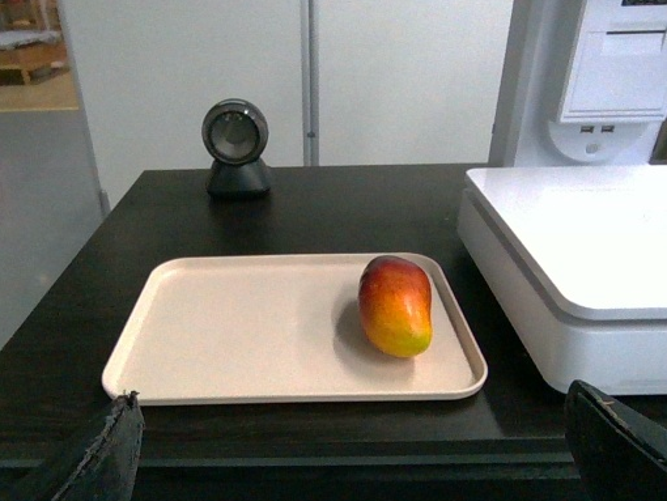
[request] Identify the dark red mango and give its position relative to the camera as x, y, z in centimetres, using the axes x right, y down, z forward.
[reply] (7.4, 2.0, 41.9)
